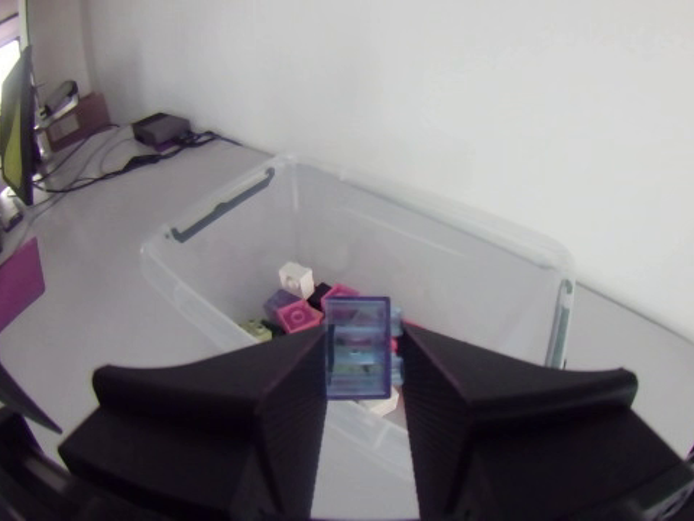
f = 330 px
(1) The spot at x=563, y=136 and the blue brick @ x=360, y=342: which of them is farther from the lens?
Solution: The spot at x=563, y=136
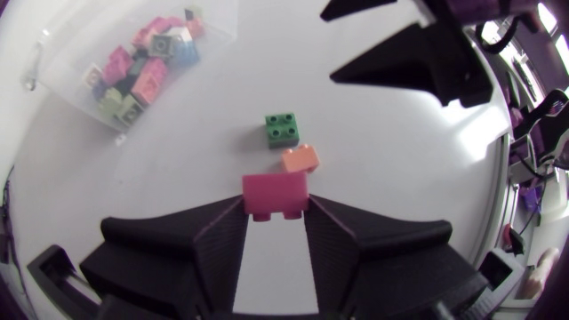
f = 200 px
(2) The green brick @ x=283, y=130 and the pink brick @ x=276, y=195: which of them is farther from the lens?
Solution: The green brick
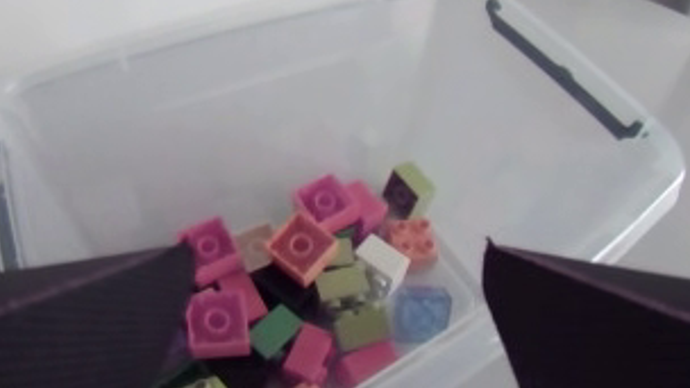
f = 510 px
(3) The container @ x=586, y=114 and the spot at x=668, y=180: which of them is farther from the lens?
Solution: The container @ x=586, y=114
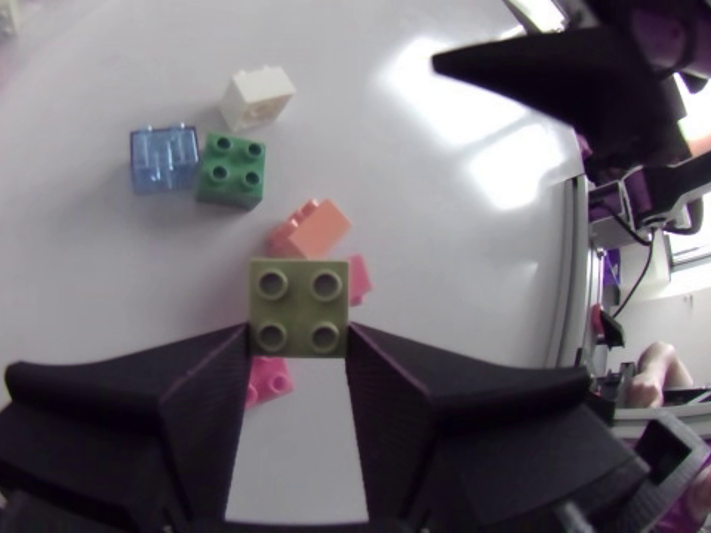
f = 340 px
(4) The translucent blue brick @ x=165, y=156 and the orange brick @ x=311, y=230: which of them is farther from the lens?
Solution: The orange brick
